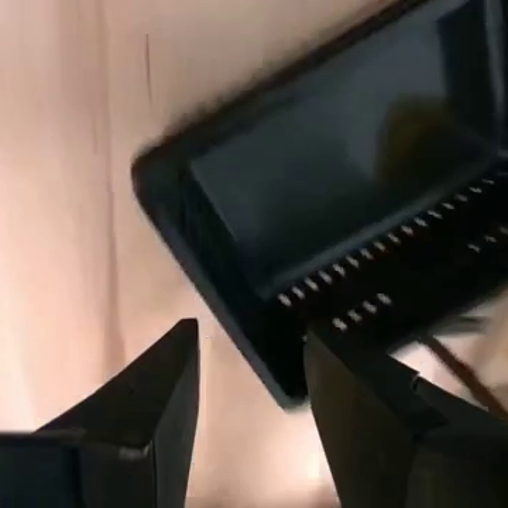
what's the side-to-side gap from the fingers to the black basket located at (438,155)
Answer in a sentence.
For the fingers to line up with the black basket located at (438,155), the hand should shift 9.0 cm to the right.
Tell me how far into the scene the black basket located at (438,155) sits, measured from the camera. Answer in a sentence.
From the lens, the black basket located at (438,155) is about 20.7 cm away.
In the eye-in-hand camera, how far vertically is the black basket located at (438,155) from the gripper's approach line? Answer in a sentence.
From the hand camera's perspective, the black basket located at (438,155) is offset from the gripper centerline by 2.5 cm up.
